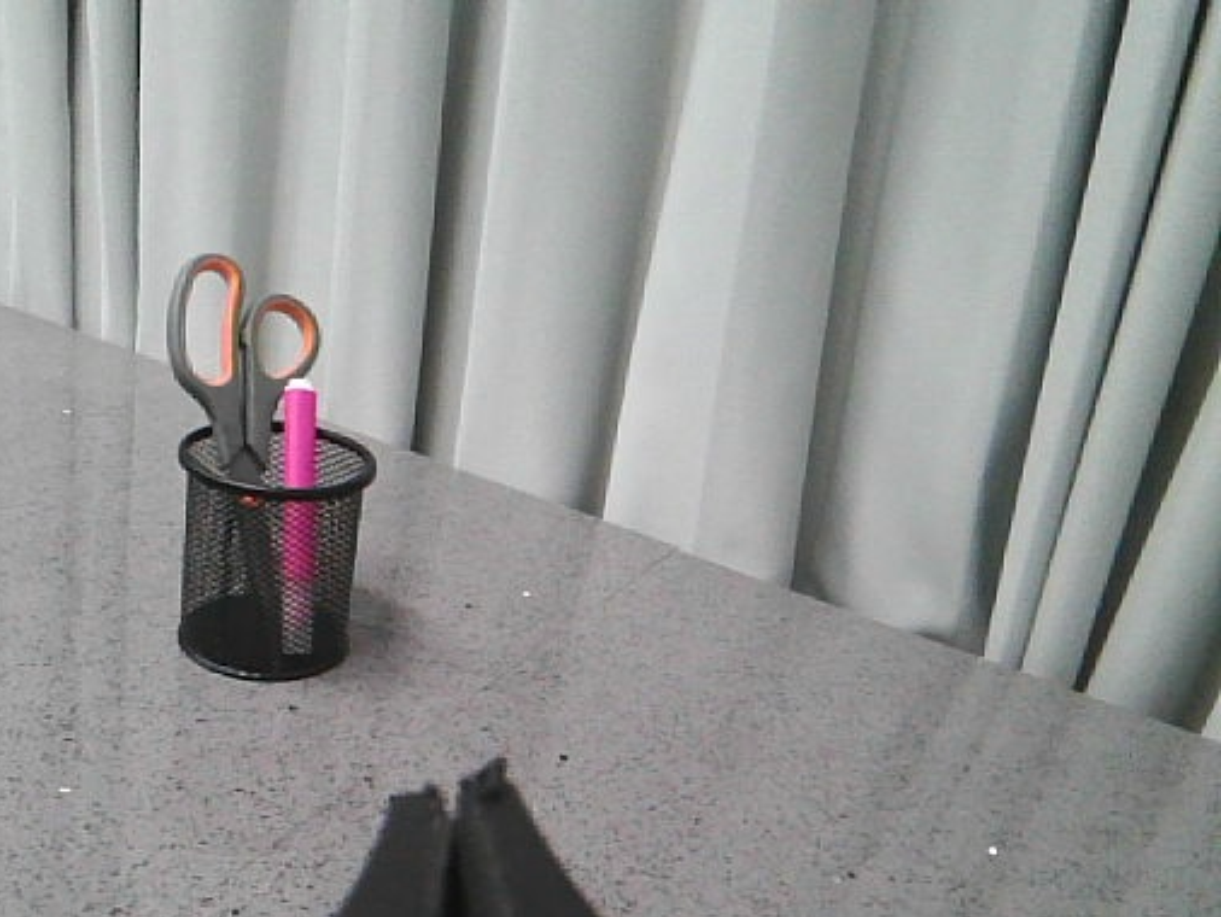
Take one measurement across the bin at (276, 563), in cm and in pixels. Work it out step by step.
Actual size ≈ 12.3 cm
Opposite edges: (277, 428), (277, 679)
Size in the image = 679 - 428 = 251 px
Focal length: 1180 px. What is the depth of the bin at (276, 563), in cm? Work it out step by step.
Distance = focal length × actual size / size in the image = 1180 × 12.3 / 251 = 57.8 cm
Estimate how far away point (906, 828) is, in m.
0.507
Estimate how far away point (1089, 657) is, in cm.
65.7
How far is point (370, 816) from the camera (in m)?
0.464
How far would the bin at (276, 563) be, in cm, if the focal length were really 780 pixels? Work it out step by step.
Distance = focal length × actual size / size in the image = 780 × 12.3 / 251 = 38.2 cm
